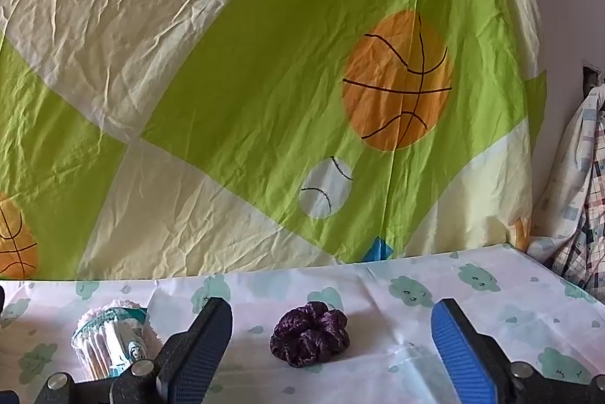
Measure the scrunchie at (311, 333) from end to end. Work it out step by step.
Real size: about 6.5 cm
Edges: (269, 343), (346, 325)
Apparent size = sqrt((346 - 269)^2 + (343 - 325)^2) = 79 px
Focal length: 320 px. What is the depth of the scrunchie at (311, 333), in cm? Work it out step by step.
Depth = focal length * real size / apparent size = 320 * 6.5 / 79 = 26.3 cm
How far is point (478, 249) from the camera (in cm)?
42.5
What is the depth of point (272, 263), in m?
0.38
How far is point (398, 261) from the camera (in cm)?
39.8
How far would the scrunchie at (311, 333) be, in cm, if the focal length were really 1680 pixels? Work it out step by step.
Depth = focal length * real size / apparent size = 1680 * 6.5 / 79 = 138.2 cm
